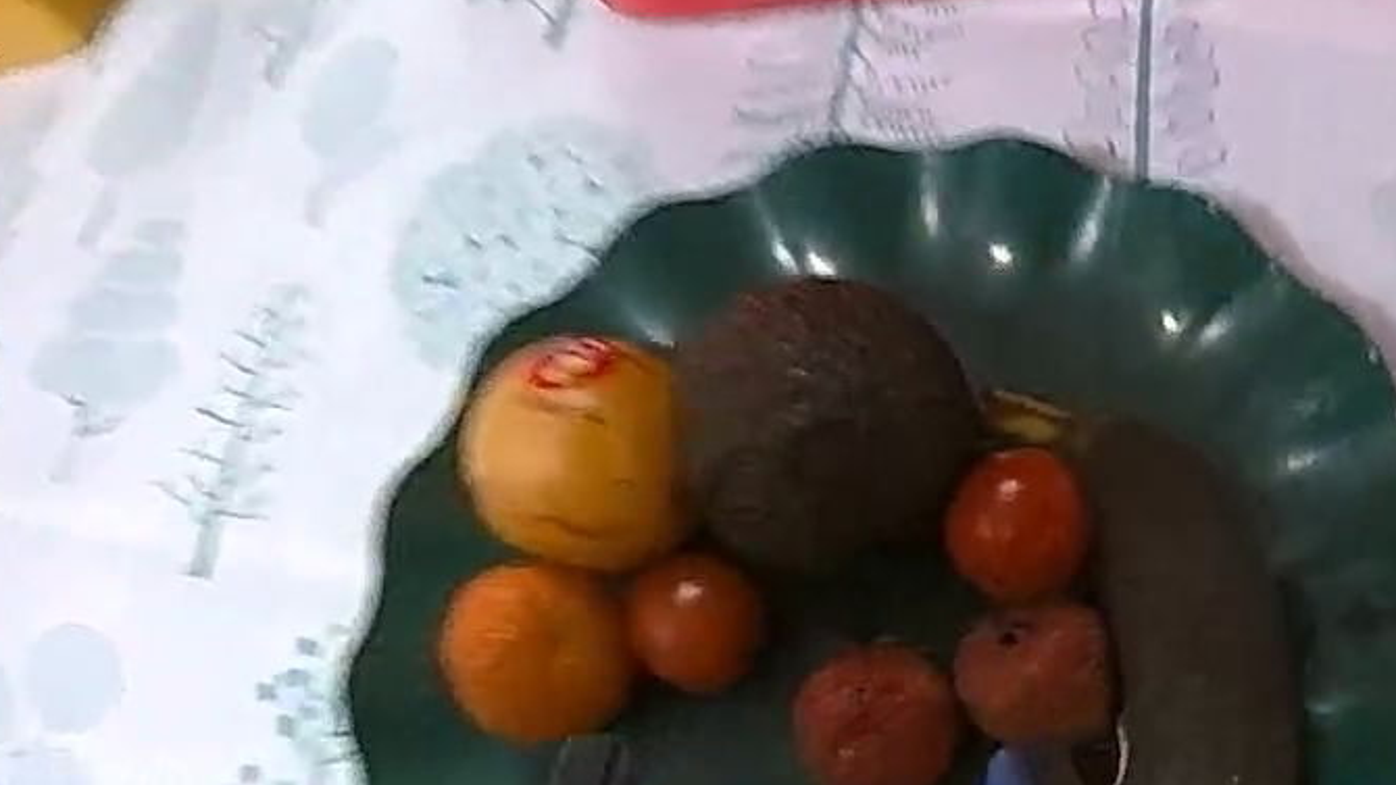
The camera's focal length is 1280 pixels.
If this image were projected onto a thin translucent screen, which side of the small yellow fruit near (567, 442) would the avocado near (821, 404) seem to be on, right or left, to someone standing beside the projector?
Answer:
right
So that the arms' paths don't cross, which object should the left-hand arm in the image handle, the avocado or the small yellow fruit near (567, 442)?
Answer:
the small yellow fruit
